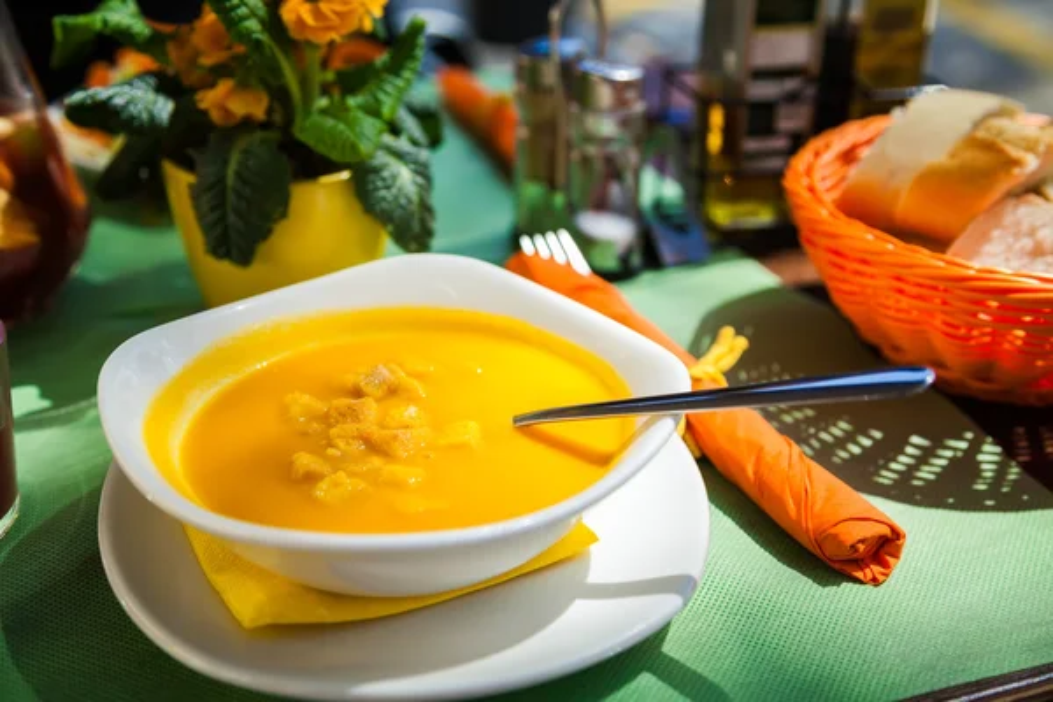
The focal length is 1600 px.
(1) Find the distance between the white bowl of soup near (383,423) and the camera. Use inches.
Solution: about 19.6 inches
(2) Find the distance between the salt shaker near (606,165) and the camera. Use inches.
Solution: about 28.3 inches
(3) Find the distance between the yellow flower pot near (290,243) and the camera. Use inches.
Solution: about 24.5 inches
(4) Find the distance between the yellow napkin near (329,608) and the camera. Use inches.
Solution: about 17.8 inches
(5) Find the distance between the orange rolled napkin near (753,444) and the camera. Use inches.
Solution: about 21.2 inches
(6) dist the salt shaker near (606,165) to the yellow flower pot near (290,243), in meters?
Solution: about 0.164 meters
